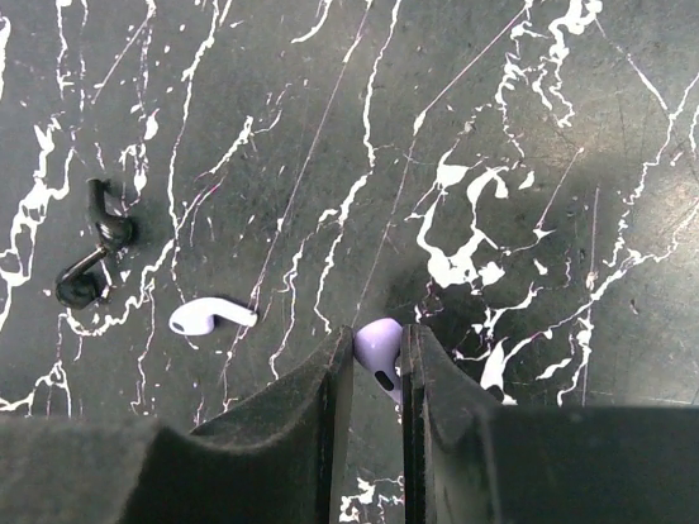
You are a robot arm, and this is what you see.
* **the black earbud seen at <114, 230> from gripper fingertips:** 12.7 centimeters
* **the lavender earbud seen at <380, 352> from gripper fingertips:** 0.7 centimeters
